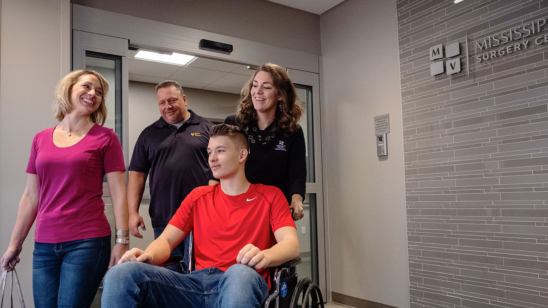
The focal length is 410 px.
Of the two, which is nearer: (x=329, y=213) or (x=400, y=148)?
(x=400, y=148)

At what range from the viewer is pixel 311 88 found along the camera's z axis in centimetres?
408

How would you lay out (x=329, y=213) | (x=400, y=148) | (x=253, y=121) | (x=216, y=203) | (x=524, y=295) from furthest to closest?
(x=329, y=213) > (x=400, y=148) > (x=524, y=295) > (x=253, y=121) > (x=216, y=203)

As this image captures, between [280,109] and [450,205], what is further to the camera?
[450,205]

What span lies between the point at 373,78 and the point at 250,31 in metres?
1.17

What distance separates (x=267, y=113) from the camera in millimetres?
2061

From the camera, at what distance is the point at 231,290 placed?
1.23 m

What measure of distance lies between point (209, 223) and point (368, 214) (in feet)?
7.22

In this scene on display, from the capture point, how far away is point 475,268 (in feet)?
8.94

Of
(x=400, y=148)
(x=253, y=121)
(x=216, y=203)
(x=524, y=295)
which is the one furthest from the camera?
(x=400, y=148)

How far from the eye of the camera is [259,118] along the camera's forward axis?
2.07m

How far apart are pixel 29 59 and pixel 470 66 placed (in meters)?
2.88

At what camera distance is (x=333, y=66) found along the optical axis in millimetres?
4032

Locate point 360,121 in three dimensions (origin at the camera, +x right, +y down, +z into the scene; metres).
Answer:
(0.77, -0.29, 3.66)

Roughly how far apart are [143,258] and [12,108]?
5.67 feet

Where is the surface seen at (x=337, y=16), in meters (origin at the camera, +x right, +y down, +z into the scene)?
(0.61, -1.33, 4.00)

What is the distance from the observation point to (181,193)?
2.36 m

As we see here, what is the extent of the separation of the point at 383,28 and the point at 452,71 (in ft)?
2.79

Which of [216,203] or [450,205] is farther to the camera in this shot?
[450,205]

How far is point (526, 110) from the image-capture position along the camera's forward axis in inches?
98.5

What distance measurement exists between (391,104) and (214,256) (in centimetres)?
230

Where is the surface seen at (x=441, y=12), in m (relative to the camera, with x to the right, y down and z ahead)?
(1.22, -1.03, 3.04)

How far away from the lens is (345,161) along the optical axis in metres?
3.81
